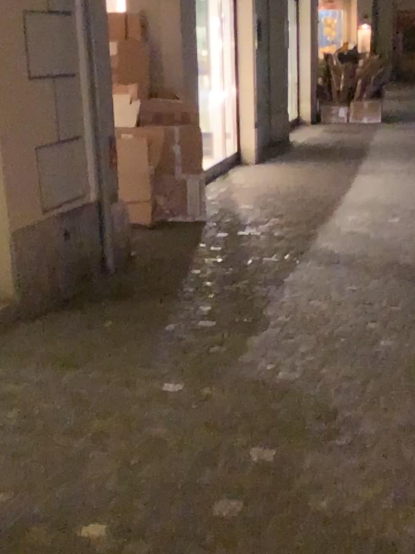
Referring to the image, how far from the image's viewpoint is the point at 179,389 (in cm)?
404

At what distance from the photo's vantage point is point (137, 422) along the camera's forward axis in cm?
371

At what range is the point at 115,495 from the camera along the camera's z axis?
10.2 ft

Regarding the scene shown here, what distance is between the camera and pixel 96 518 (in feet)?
9.69

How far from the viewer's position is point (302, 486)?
3.14m

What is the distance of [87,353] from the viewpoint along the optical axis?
4.54 metres

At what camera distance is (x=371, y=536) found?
2.79 m
